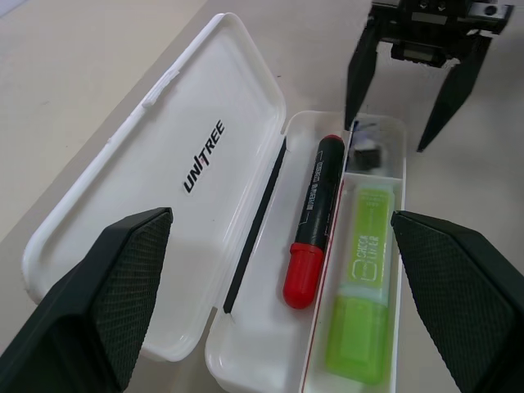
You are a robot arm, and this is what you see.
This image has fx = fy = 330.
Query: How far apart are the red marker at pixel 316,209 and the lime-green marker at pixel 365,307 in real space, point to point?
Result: about 7 cm
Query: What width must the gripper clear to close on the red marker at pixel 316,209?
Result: about 2 cm
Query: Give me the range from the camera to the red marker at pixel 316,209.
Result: about 20 cm
